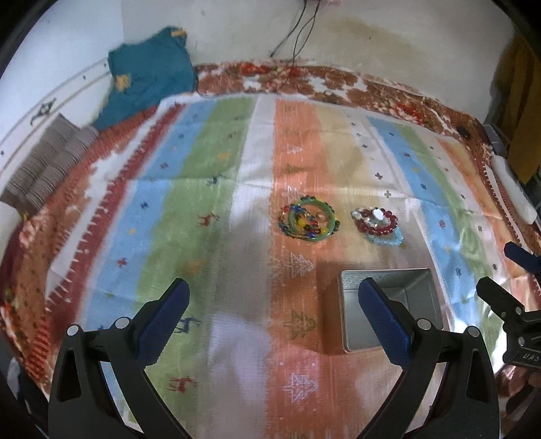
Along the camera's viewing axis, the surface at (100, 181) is 35.3 cm out.
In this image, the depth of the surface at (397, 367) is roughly 19.1 cm.
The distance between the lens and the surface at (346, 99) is 65.0 cm.
